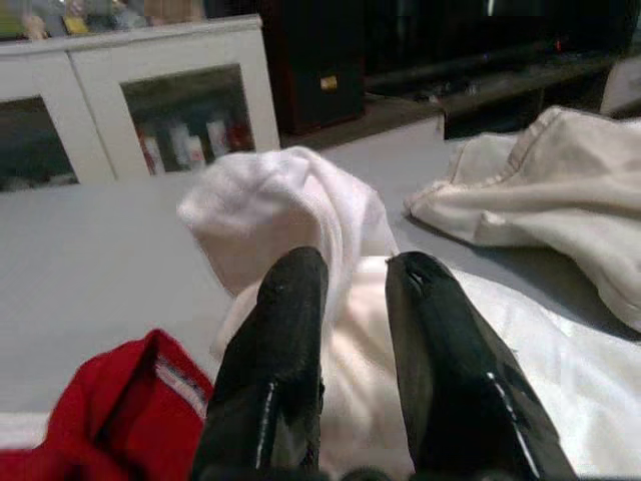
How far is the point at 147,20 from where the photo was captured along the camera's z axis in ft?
3.243

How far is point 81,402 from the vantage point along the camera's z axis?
16.5 centimetres

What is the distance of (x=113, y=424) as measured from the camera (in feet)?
0.556

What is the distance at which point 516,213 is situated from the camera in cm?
29.1

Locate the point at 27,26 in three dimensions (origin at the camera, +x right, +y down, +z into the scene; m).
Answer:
(-0.639, -0.457, 0.859)

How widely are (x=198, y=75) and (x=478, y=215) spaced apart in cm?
76.1

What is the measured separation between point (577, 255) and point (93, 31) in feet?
3.227

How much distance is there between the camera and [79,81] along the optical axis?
29.73 inches

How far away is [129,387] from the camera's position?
0.180 m

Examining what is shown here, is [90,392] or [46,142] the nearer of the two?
[90,392]

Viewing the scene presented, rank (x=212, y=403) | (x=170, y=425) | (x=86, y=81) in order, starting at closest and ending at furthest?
(x=212, y=403)
(x=170, y=425)
(x=86, y=81)

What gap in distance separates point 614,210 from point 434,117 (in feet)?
3.525

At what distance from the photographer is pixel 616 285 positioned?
20.8 cm

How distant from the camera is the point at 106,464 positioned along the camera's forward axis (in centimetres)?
14.3

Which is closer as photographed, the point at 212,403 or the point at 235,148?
the point at 212,403

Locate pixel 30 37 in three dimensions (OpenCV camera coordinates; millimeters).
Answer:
(-636, -435, 862)

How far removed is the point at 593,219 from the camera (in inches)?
10.09

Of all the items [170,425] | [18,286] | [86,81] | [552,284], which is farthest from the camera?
[86,81]

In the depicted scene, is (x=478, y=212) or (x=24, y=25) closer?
(x=478, y=212)

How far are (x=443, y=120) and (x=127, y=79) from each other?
910 millimetres

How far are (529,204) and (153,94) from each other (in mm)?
813

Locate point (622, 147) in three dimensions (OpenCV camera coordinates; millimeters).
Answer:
(206, -64, 279)

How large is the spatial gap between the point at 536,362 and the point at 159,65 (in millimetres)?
887
